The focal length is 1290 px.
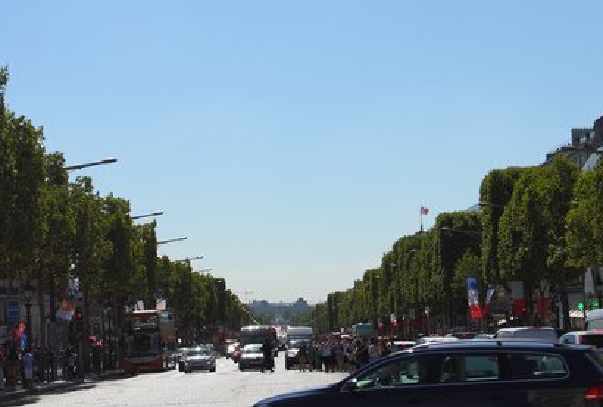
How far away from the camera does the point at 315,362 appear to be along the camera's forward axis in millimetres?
72277

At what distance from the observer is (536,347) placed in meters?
16.6

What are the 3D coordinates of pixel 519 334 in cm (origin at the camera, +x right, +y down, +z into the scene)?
(632, 379, 3712)

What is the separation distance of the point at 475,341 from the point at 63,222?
4599 cm

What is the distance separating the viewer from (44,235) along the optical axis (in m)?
56.6

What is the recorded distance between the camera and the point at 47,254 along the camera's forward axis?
64.3 meters

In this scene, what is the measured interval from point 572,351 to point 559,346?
0.20m

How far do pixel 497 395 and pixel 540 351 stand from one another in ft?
2.71

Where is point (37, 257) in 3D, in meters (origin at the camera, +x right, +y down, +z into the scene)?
(-12.84, 2.65, 62.52)

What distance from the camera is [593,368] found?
1629cm

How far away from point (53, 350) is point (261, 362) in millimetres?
14193

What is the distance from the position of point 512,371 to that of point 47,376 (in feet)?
164

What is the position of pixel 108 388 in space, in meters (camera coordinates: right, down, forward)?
(-7.80, 7.48, 51.77)

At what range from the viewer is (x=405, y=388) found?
54.2 feet

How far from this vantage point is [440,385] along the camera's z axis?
53.9 feet

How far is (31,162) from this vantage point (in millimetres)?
52199

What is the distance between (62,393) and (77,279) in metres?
27.8

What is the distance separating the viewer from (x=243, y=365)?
7764cm
